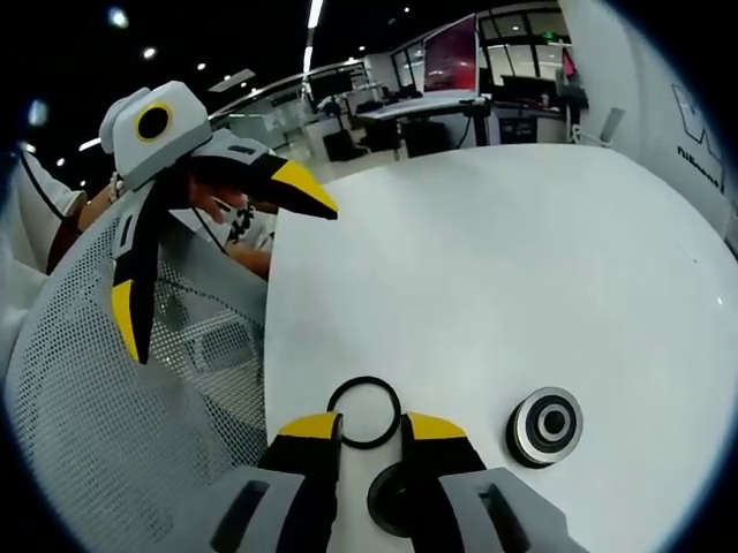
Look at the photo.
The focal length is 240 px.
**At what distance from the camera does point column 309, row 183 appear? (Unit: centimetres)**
Around 13.1 cm.

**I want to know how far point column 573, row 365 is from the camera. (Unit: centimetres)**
Around 11.3 cm.

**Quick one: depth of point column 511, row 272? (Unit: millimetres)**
Around 178 mm.

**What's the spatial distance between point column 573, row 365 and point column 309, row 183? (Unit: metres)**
Around 0.203 m.

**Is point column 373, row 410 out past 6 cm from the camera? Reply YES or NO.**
YES.

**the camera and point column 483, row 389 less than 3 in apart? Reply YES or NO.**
NO.

